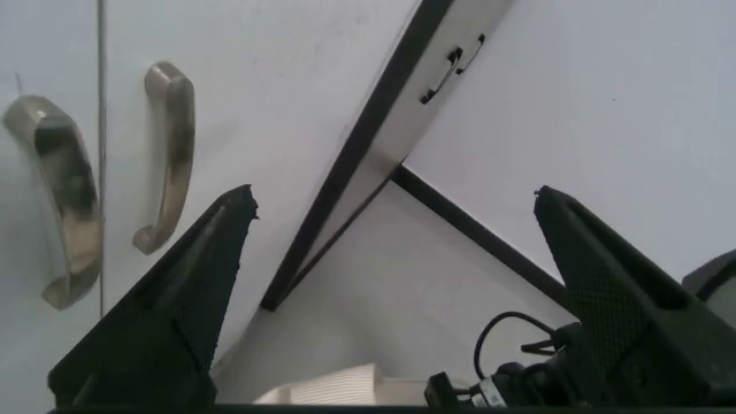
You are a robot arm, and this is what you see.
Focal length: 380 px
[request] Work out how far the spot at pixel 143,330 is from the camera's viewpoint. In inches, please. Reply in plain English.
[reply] The spot at pixel 143,330 lies at roughly 2.9 in from the camera.
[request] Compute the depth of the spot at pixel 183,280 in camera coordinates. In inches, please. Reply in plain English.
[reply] In this image, the depth of the spot at pixel 183,280 is roughly 3.4 in.
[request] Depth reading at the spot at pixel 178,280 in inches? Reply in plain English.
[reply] From the viewpoint of this photo, the spot at pixel 178,280 is 3.4 in away.
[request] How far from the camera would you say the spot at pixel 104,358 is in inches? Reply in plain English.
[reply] The distance between the lens and the spot at pixel 104,358 is 2.7 in.
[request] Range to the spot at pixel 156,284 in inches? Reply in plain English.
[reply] The spot at pixel 156,284 lies at roughly 3.3 in from the camera.
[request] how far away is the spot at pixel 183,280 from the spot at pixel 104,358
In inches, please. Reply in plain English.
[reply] The Euclidean distance from the spot at pixel 104,358 to the spot at pixel 183,280 measures 0.9 in.
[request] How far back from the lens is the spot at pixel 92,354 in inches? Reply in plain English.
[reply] The spot at pixel 92,354 has a depth from the camera of 2.7 in.
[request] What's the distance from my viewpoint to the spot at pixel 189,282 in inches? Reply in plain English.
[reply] The distance between the lens and the spot at pixel 189,282 is 3.4 in.
